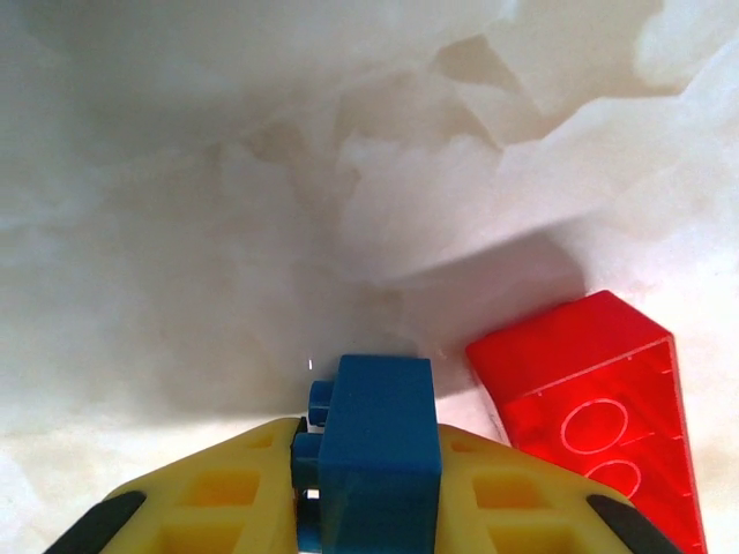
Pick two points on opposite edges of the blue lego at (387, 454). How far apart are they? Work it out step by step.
Real size ≈ 2.4 cm
Endpoints: (293, 454), (440, 454)
Size in the image = 440 - 293 = 147 px
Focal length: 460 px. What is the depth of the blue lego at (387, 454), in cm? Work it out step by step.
Distance from the camera = focal length × real size / size in the image = 460 × 2.4 / 147 = 7.5 cm
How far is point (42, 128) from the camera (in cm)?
7.7
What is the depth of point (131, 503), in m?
0.061
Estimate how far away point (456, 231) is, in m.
0.090
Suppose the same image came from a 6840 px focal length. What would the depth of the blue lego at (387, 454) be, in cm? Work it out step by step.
Distance from the camera = focal length × real size / size in the image = 6840 × 2.4 / 147 = 111.7 cm
